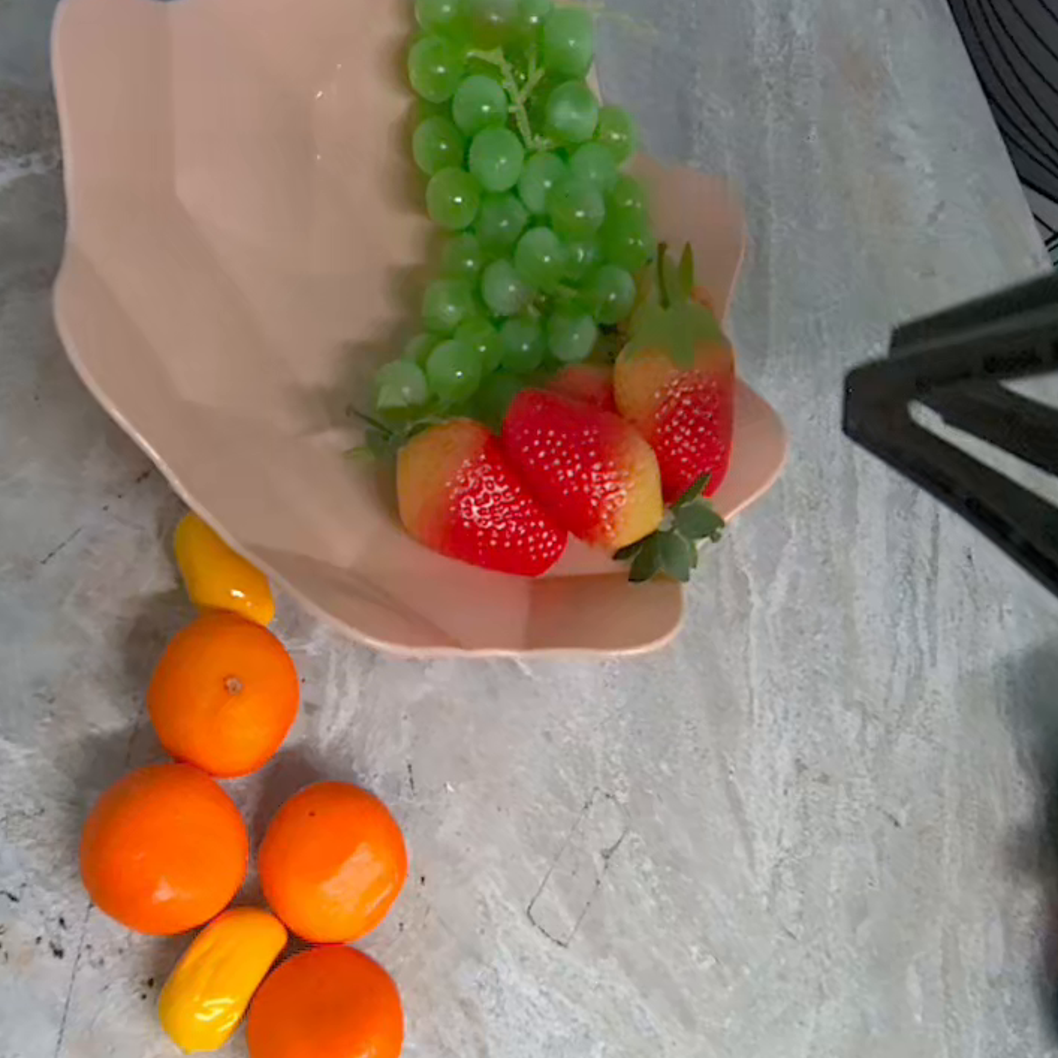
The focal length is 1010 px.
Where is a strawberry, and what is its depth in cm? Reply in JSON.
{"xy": [476, 517], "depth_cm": 32.1}
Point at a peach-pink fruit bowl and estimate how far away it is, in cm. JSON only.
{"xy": [246, 249], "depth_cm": 34.0}
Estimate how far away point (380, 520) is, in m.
0.339
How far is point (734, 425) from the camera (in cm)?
36.8
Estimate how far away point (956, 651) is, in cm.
48.4
